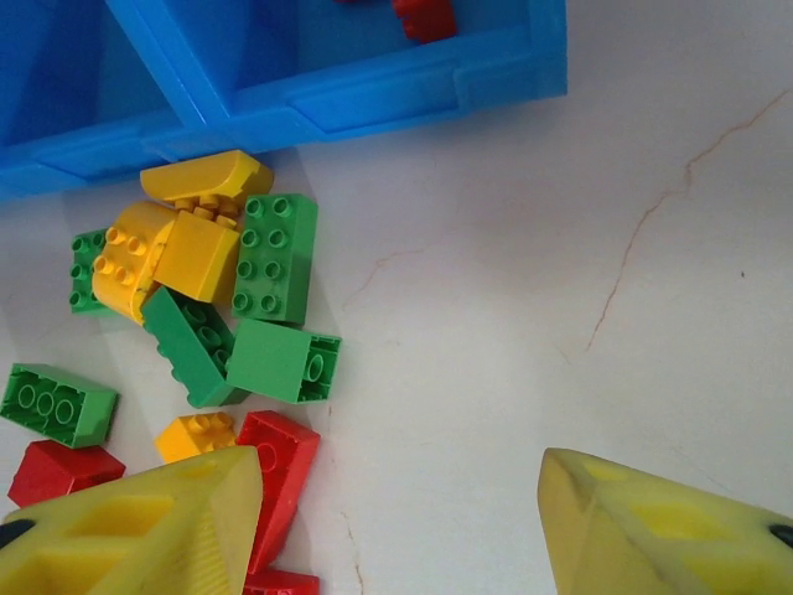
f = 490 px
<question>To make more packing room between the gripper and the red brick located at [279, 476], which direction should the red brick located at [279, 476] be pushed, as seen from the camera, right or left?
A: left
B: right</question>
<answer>A</answer>
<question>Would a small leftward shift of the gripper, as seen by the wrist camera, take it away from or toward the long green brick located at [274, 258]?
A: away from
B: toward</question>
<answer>B</answer>
